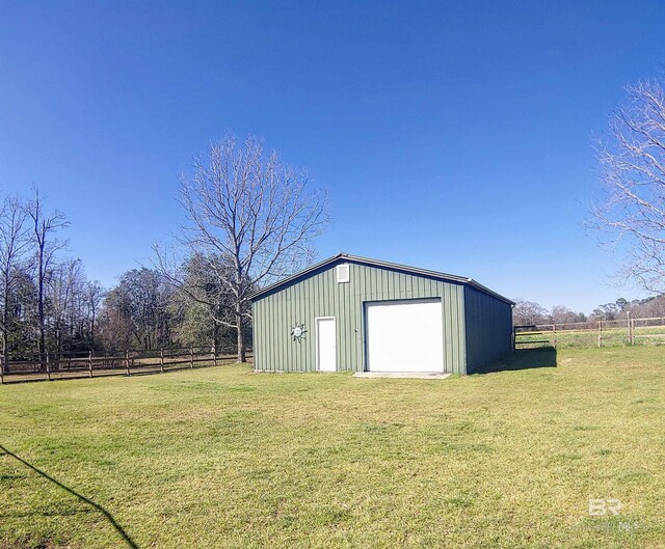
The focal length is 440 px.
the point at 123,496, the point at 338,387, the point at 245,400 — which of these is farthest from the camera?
the point at 338,387

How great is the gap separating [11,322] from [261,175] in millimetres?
16671

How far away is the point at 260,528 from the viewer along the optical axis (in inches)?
127

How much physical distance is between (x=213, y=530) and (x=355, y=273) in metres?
11.7

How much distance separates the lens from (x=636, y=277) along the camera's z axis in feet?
34.2

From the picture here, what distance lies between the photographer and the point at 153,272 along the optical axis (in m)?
42.6

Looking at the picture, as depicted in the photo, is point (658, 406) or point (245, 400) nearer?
point (658, 406)

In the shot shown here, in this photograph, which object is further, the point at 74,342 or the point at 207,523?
the point at 74,342

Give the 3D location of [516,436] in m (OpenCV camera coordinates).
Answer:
(2.37, 2.08, 5.61)

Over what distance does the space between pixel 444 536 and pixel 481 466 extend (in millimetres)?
1637

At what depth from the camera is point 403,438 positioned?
5734mm

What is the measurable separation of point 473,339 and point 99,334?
30.8 m

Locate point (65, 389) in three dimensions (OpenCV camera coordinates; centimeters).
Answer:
(-785, 340, 1284)

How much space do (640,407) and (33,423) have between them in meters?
9.99

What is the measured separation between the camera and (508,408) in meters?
7.55

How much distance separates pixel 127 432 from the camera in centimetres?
646

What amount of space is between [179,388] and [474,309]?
31.3 feet

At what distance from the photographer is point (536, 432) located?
228 inches

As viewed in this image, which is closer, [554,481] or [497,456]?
[554,481]

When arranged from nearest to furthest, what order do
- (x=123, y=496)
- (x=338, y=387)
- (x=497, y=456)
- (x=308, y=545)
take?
(x=308, y=545), (x=123, y=496), (x=497, y=456), (x=338, y=387)

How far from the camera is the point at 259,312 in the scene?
1673 cm

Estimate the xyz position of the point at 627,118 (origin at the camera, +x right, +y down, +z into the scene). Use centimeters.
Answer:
(713, -377, 1055)

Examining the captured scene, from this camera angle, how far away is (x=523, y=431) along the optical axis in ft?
19.2
